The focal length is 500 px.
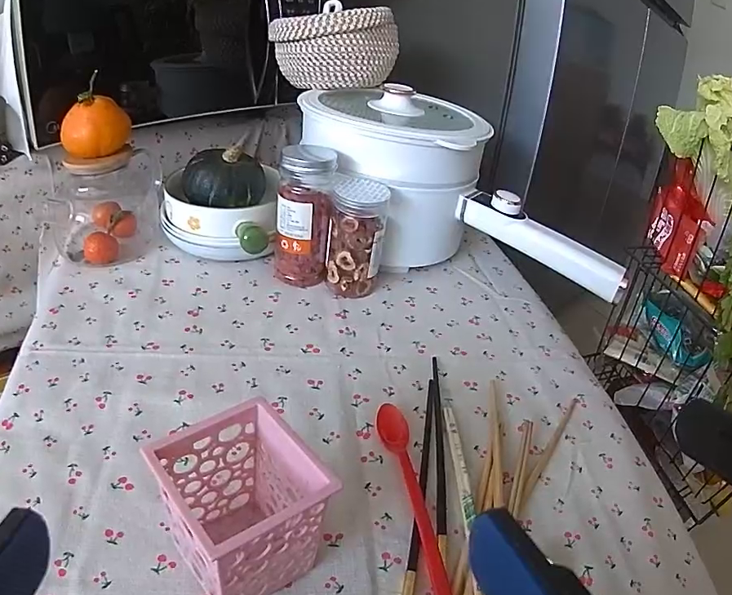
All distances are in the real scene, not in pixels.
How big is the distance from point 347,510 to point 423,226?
33.6 cm

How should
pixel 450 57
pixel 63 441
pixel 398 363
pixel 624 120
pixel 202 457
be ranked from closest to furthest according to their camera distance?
1. pixel 202 457
2. pixel 63 441
3. pixel 398 363
4. pixel 450 57
5. pixel 624 120

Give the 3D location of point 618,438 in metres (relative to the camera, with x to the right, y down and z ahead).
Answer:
(0.250, 0.123, 0.429)

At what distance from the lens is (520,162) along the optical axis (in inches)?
29.45

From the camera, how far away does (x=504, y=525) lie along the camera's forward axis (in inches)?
3.94

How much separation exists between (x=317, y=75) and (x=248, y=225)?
22.7 cm

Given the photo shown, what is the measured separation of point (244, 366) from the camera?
43.5 centimetres

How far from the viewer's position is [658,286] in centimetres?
55.7

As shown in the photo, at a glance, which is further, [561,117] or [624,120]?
[624,120]

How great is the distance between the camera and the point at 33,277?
620mm

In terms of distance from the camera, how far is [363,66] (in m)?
0.588

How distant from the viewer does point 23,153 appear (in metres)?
0.577

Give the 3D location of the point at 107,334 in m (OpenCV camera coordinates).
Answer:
(-0.247, 0.031, 0.435)

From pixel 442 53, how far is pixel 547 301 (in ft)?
1.899

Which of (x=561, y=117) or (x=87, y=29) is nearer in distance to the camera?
(x=87, y=29)

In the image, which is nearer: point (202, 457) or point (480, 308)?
point (202, 457)

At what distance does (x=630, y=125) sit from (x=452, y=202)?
0.698 meters

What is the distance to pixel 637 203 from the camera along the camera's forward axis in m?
1.246

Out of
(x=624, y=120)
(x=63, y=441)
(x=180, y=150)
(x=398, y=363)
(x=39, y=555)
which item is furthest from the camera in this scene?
(x=624, y=120)

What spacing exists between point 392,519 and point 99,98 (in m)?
0.506

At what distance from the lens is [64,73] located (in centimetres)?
50.2

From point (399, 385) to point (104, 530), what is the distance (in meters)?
0.278

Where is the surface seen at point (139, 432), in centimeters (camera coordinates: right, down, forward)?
(-17.5, 10.4, 35.2)
